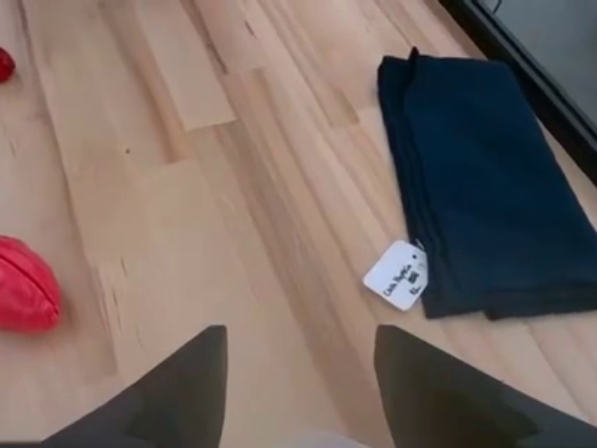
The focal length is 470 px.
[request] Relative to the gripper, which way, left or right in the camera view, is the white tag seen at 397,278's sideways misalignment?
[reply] right
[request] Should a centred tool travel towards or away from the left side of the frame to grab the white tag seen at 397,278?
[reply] away from
